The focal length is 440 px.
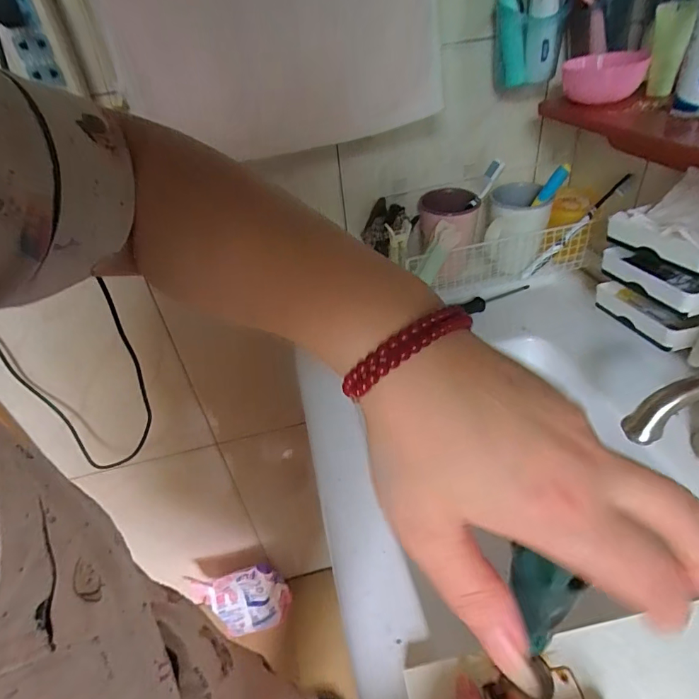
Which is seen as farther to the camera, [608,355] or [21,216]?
[608,355]

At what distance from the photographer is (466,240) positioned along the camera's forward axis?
21.46 inches

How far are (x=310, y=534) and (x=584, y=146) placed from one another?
40.21 inches

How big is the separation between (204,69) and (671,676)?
584 millimetres

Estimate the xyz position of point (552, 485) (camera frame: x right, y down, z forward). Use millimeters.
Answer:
(66, 44, 144)

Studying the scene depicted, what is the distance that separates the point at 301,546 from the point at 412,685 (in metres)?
0.90

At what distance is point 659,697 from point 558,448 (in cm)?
26.0

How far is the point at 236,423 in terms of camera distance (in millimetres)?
822

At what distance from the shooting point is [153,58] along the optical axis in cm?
44.3

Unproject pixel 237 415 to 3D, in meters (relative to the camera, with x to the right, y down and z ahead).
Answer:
(-0.207, 0.122, 0.815)

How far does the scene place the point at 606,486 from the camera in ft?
0.48

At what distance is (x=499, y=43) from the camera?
482 millimetres

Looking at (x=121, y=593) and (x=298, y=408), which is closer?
(x=121, y=593)

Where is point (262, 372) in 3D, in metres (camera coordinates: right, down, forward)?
(-0.149, 0.039, 0.753)

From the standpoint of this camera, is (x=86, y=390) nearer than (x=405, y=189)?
No

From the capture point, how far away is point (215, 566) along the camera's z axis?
105.3 cm

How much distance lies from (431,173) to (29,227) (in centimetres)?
51.7

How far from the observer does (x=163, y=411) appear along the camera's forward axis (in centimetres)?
79.9

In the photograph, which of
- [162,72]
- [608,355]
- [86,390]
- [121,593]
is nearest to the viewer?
[121,593]

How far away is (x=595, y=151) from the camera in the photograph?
1.859 ft

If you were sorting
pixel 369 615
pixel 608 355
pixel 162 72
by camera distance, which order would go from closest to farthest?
pixel 369 615 → pixel 162 72 → pixel 608 355

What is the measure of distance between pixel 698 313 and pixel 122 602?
0.53m

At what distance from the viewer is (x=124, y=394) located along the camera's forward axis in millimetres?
746
